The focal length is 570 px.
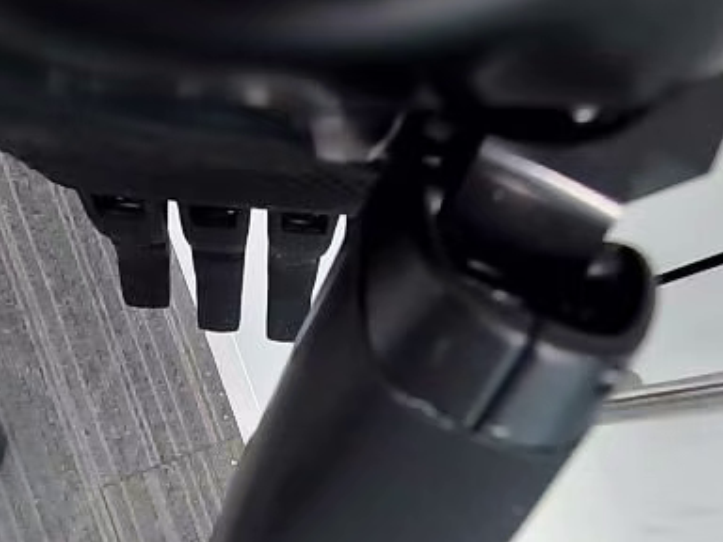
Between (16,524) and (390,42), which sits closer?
(390,42)

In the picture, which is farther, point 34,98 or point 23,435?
point 23,435

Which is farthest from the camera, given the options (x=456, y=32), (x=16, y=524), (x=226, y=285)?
(x=16, y=524)

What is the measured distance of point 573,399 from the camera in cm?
5.0

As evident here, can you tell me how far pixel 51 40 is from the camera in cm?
4.4

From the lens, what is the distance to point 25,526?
0.50 metres

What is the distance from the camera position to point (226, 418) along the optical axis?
0.61 meters

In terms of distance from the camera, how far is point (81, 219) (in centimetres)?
61.5

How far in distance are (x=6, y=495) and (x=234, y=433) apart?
230mm

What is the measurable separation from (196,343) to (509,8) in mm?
622

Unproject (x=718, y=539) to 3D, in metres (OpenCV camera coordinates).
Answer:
(0.105, 0.079, 0.170)

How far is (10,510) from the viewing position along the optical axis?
0.50m

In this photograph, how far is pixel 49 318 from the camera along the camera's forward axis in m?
0.57

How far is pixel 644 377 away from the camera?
0.18 m

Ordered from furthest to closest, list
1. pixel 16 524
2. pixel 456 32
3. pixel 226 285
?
pixel 16 524 → pixel 226 285 → pixel 456 32

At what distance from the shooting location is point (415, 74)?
5.0 centimetres

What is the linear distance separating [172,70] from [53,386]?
600 mm

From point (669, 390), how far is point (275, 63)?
0.15 m

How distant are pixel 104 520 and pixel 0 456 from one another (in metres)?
0.12

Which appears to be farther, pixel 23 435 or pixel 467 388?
pixel 23 435

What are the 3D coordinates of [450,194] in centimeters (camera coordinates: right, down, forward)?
(0.8, -0.7, 5.5)

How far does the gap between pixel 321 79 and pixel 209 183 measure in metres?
0.03

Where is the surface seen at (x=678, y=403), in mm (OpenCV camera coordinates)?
(84, 36, 158)
